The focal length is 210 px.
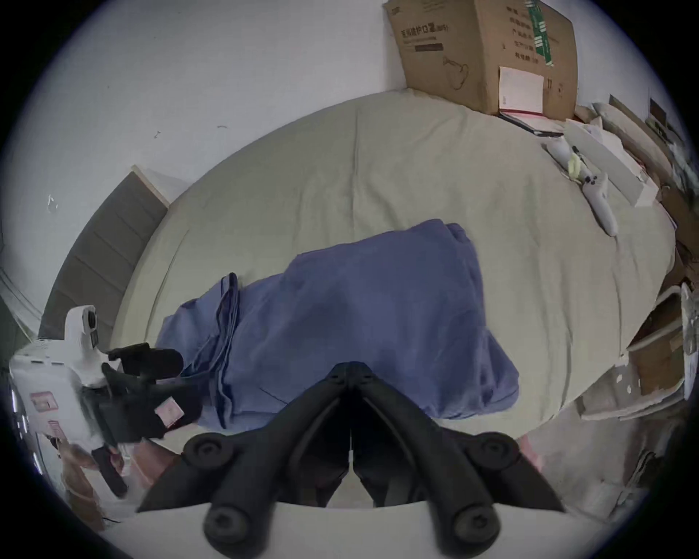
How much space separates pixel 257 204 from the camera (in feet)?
1.234

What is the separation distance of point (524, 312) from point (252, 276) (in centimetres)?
32.4

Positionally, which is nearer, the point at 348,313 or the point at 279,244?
the point at 348,313

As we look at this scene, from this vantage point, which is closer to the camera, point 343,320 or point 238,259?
point 343,320

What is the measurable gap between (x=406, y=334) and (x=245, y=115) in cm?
113.6

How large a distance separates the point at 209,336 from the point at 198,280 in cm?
15.1

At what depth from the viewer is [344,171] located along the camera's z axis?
0.337 m

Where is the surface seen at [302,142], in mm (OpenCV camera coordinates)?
(-137, -400, 509)

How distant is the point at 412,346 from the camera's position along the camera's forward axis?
131 mm

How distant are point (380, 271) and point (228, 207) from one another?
447mm

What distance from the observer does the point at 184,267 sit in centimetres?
36.6

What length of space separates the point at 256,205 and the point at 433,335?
393 millimetres

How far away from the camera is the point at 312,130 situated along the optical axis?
0.562 metres

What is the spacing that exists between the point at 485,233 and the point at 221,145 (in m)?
1.186

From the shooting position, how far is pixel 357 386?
3.10 inches

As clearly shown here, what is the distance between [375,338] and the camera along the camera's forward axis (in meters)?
0.144

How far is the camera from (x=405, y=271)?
160mm

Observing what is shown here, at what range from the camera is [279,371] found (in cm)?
16.6

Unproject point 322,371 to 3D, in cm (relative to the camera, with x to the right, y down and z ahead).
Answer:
(-2.0, 7.0, 14.7)

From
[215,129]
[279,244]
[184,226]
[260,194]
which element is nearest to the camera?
[279,244]

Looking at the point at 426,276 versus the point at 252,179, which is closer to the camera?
the point at 426,276

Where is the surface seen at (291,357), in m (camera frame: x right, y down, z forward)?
(-0.050, 0.067, 0.166)

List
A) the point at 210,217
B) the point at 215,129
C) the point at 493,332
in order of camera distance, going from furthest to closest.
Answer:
the point at 215,129 → the point at 210,217 → the point at 493,332
